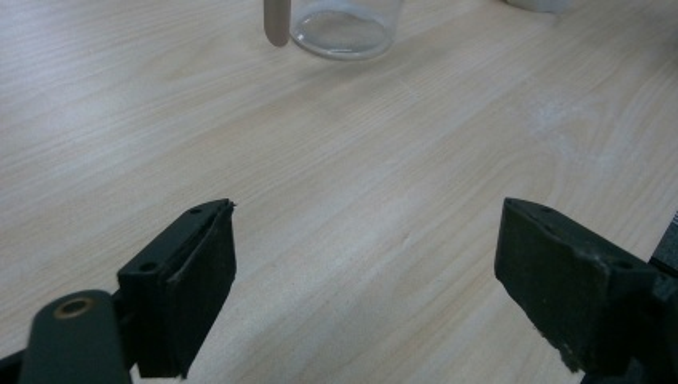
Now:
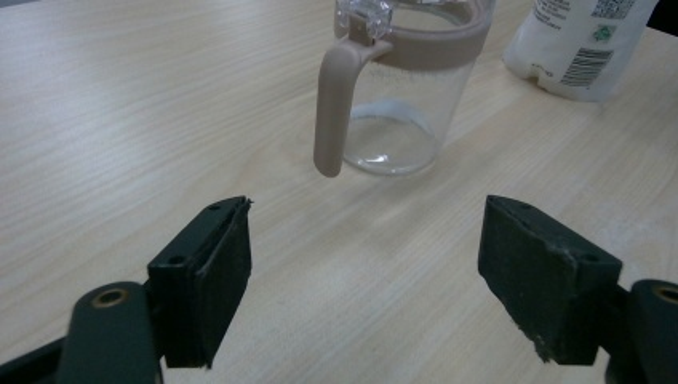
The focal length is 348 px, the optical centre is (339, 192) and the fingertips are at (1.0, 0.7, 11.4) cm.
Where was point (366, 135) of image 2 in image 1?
[324, 26]
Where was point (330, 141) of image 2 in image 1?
[277, 11]
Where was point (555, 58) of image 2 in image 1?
out of view
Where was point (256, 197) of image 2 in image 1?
[210, 72]
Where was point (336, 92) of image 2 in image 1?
out of view
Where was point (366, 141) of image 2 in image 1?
[323, 32]
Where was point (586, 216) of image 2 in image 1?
[526, 99]
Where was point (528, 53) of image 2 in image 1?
out of view
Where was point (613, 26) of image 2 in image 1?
out of view
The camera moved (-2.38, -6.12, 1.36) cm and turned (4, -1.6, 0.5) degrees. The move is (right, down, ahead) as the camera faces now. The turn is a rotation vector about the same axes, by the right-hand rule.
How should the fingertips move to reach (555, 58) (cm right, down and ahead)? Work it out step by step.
Same point in image 1: out of view, so can't triangulate
Depth ≈ 27.6 cm
Right of the camera ≈ 17.3 cm
Down from the camera ≈ -10.7 cm
From the fingertips = (right, down, depth) − fingertips = (17.3, -10.7, 27.6) − (1.0, 0.7, 11.4) = (16.3, -11.4, 16.2) cm
Is that point where the fingertips would close? no
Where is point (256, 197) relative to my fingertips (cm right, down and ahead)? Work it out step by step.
Same point in image 1: (210, 72)
Lens distortion: small
Without the rotation = (210, 72) rotated by (-4, 1.6, -0.5) degrees = (223, 101)
Parallax in y = 101 − 197 = -96 px
Pixels from centre = 101 − 192 = -91 px
Depth = (focal length × move down − pixels from centre × move ahead) ÷ parallax = (348 × (-6.12) − (-91) × 1.36) ÷ (-96) = (-2129.76 − (-123.76)) ÷ (-96) = -2006 ÷ (-96) = 20.9 cm
Right of the camera = (x − centre x) × depth ÷ focal length = (256 − 339) × 20.9 ÷ 348 = -5.0 cm
Down from the camera = (y − centre y) × depth ÷ focal length = (197 − 192) × 20.9 ÷ 348 = 0.3 cm
From the fingertips = (right, down, depth) − fingertips = (-5.0, 0.3, 20.9) − (1.0, 0.7, 11.4) = (-6.0, -0.4, 9.5) cm
Is that point where the fingertips would close? no
